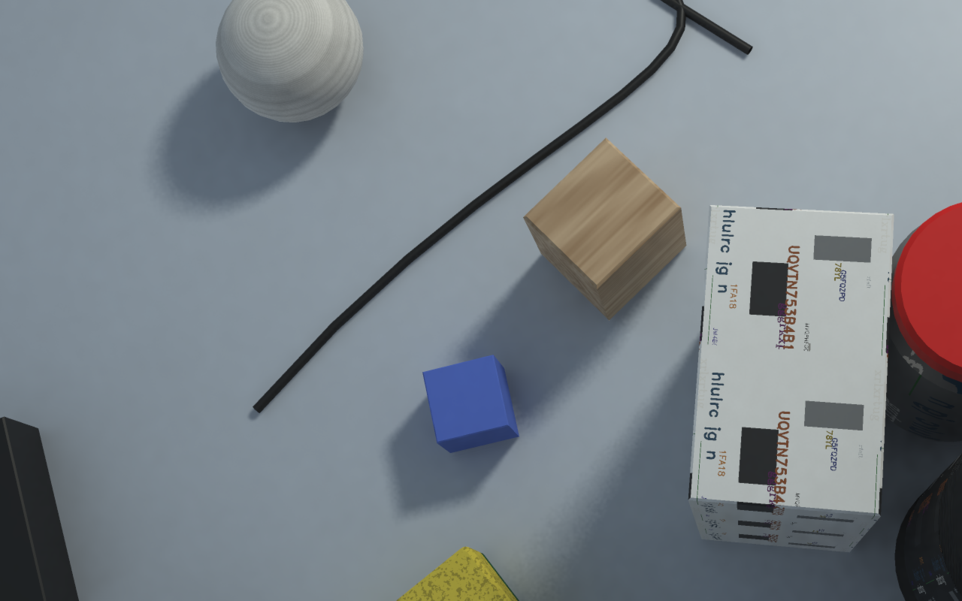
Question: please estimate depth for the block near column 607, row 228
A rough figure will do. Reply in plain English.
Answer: Close to 0.62 metres.

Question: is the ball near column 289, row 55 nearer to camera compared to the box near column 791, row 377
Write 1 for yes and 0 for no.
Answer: 0

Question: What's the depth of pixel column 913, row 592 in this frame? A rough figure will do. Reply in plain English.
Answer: It's about 0.59 metres away.

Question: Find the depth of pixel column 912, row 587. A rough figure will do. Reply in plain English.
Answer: Roughly 0.58 metres from the viewpoint.

